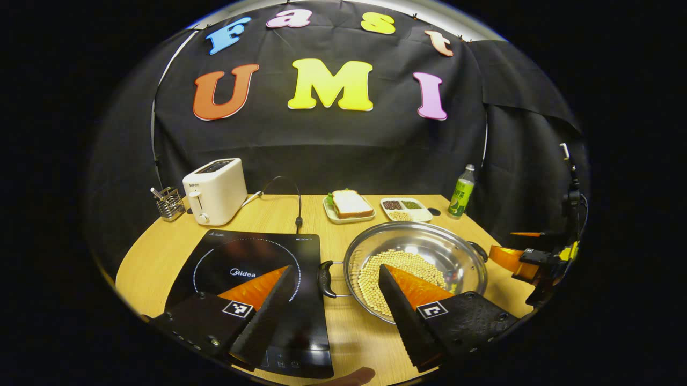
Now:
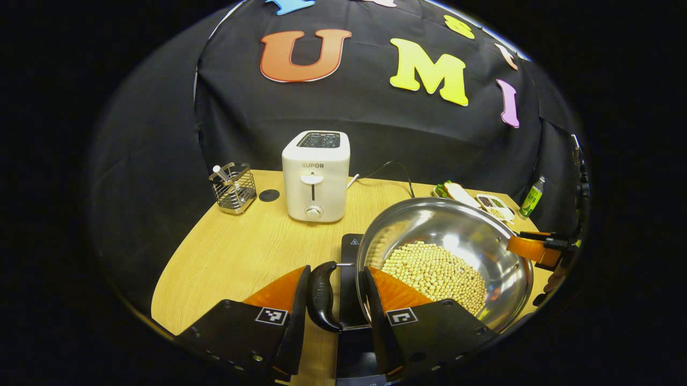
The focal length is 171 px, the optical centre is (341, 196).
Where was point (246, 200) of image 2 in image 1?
[177, 212]
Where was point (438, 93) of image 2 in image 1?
[336, 105]
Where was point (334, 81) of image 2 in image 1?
[243, 114]
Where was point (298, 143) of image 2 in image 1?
[200, 170]
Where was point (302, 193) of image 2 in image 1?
[194, 204]
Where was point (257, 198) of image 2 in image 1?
[186, 211]
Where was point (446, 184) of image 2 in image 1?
[336, 193]
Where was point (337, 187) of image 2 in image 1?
[212, 199]
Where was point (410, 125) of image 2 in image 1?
[308, 141]
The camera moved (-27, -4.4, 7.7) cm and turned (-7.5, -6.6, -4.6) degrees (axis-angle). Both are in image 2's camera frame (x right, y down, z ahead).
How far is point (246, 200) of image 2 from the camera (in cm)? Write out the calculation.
In image 1: (177, 212)
Lens distortion: too large to triangulate
Estimated depth ≈ 33.2 cm
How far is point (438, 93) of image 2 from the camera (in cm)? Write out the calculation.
In image 1: (336, 105)
Lens distortion: too large to triangulate
Estimated depth ≈ 43.8 cm
